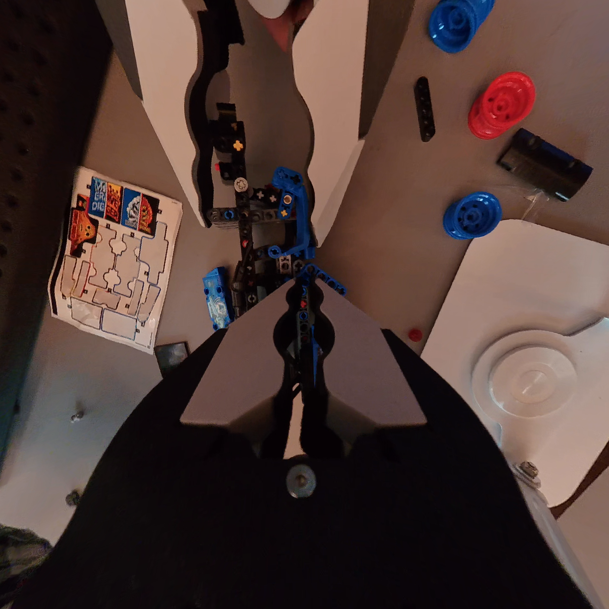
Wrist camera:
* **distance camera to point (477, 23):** 6.1 inches
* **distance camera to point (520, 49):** 6.8 inches
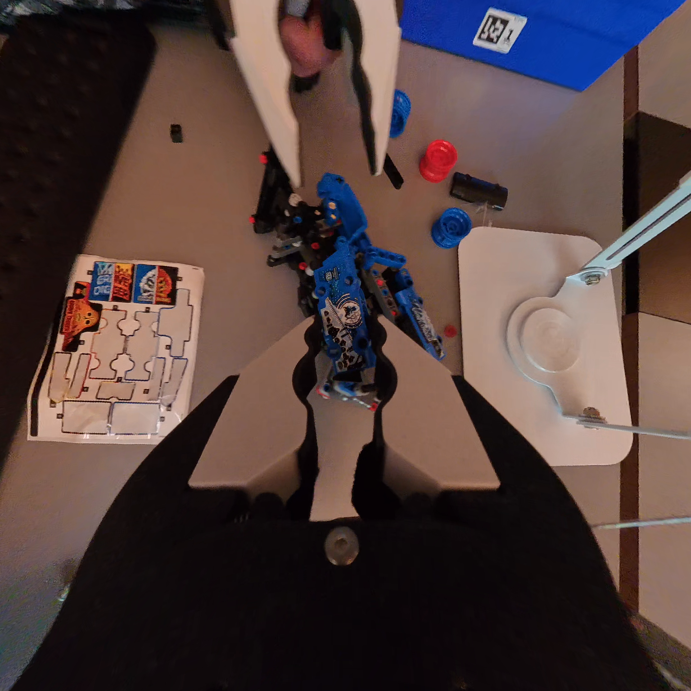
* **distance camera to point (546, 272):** 11.4 inches
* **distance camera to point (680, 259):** 12.7 inches
